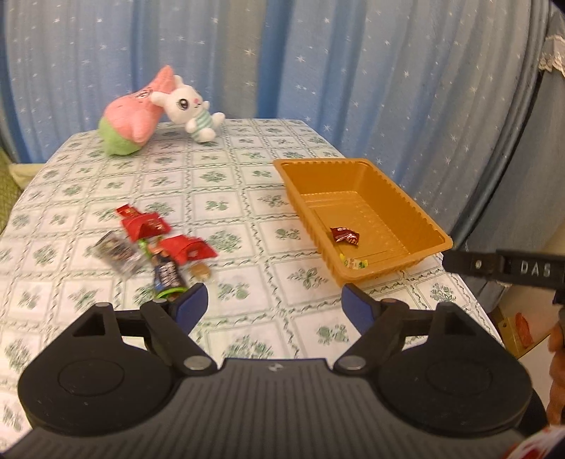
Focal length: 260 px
(1) What's the distance from my viewpoint to the table @ <247, 219>? Measure in millimeters.
Solution: The camera is 420 mm from the table @ <247, 219>.
(2) What's the depth of the small brown sweet @ <200, 270> in this frame? Measure in millimeters.
Solution: I'd say 317 mm.
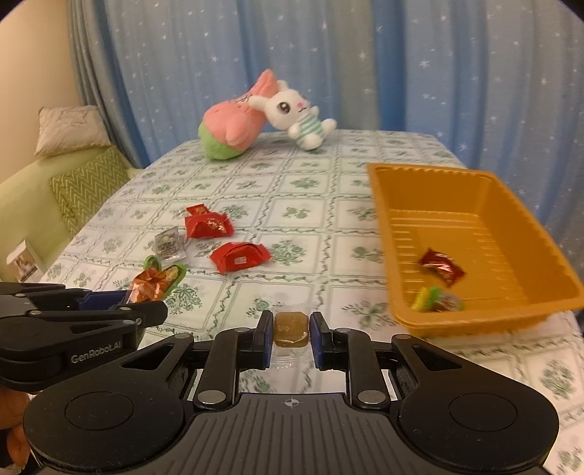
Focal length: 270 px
(3) What's the distance from my viewpoint to the red-wrapped sweet @ <441, 266>? Measure in millimeters.
Solution: The camera is 262 mm from the red-wrapped sweet @ <441, 266>.
(4) What's the depth of the yellow-green sweet @ <434, 299> in this frame? Measure in millimeters.
Solution: I'd say 222 mm.
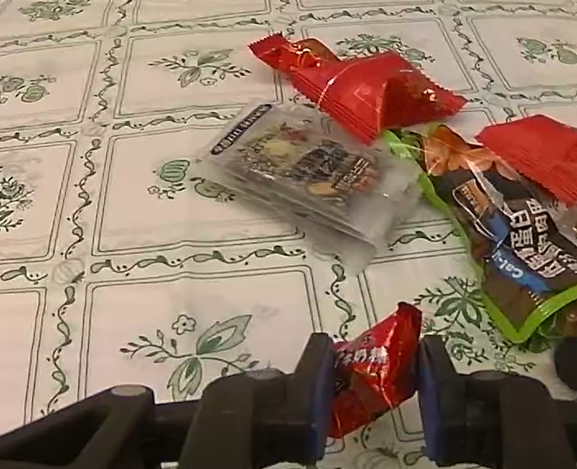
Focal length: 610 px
(5) What's the distance from my viewpoint to the small red snack packet @ <370, 377>? Measure in millimeters.
Solution: The camera is 134 mm from the small red snack packet @ <370, 377>.
(6) What's the depth of the point at <550, 144> in this frame? Measure in millimeters.
Solution: I'd say 225 mm.
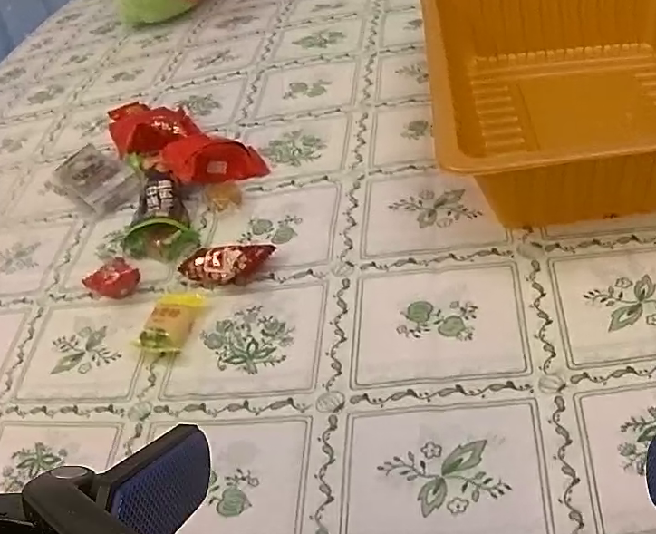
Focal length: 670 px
(7) What's the distance from my viewpoint to the point at <315, 63>? Measure in millimeters.
Solution: The camera is 563 mm from the point at <315, 63>.
(8) What's the depth of the point at <146, 383> in this frame? Measure in millimeters.
Solution: I'd say 343 mm.
